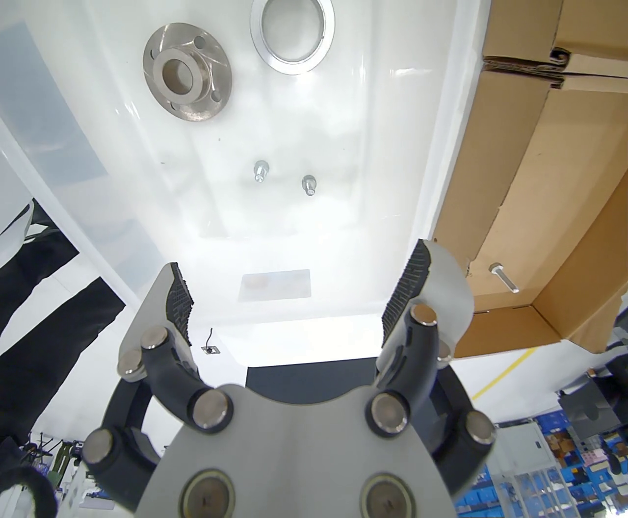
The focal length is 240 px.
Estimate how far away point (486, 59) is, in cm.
14.4
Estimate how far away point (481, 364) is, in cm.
221.0
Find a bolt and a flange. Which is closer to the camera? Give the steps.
Bolt: pixel (502, 277), depth: about 27.2 cm
Flange: pixel (186, 81), depth: about 14.5 cm
Depths: 14.5 < 27.2
Answer: flange
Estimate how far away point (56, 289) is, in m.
1.223
